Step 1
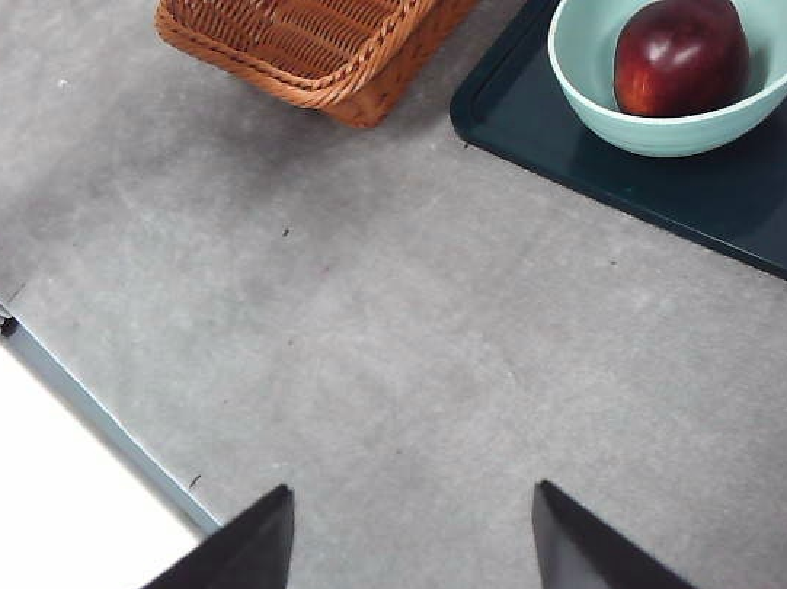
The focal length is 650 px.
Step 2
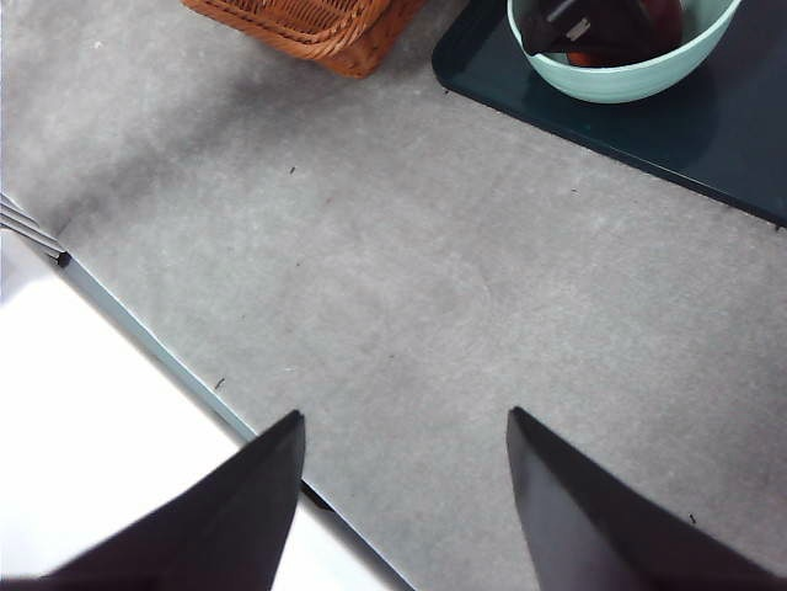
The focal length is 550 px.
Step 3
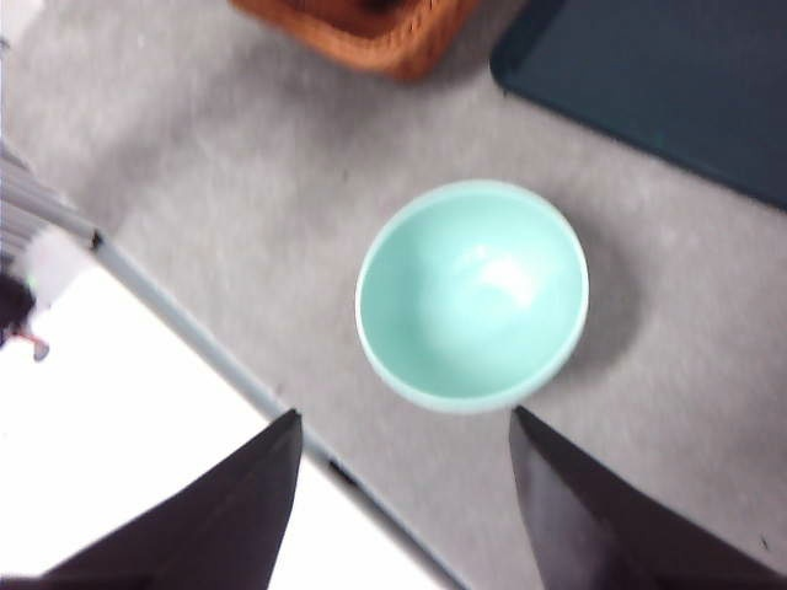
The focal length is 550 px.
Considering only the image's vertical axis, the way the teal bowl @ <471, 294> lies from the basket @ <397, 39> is down.
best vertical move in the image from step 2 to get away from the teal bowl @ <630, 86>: down
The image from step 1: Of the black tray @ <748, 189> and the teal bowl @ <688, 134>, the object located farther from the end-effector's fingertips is the black tray.
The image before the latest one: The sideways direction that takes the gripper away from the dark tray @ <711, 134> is left.
